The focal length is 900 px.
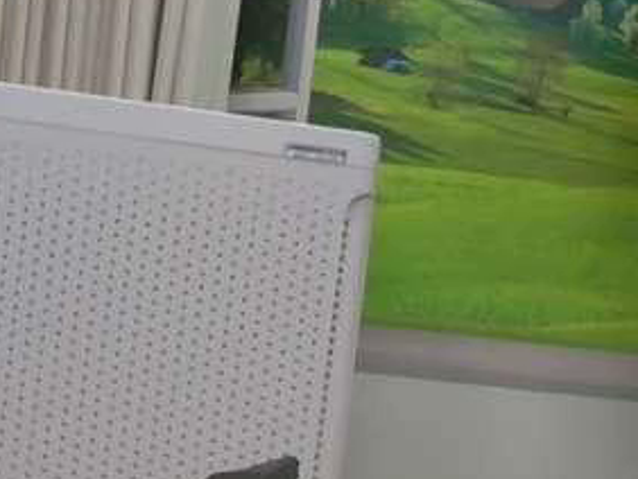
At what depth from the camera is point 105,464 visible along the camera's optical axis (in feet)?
3.521

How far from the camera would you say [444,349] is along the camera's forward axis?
5.136ft

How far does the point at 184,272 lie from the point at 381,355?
1.972ft

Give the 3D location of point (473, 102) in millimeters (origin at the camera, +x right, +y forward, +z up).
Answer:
(272, 1552, 241)

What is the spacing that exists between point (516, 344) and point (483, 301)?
9.9cm

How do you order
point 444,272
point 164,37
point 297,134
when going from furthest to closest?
point 444,272 → point 164,37 → point 297,134

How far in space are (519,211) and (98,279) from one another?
0.776 meters

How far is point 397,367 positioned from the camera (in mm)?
1573

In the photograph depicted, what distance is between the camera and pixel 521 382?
155.5 centimetres

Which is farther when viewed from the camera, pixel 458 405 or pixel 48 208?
pixel 458 405

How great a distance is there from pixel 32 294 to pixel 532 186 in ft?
2.814

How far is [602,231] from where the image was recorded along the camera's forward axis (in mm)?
1537

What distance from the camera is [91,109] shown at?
3.461 feet

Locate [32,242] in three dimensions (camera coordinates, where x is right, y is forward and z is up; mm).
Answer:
(-320, 1073, -5)

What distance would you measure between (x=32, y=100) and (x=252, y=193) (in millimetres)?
262

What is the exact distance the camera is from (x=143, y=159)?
1.062 metres

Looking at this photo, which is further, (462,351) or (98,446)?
(462,351)

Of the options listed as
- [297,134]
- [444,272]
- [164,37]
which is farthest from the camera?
[444,272]

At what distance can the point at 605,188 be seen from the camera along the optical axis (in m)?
1.535

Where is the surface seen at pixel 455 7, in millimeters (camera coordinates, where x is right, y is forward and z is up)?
(240, 1551, 405)

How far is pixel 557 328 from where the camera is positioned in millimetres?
1547

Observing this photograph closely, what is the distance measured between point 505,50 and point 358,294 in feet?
2.269

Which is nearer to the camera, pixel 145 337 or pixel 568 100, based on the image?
pixel 145 337
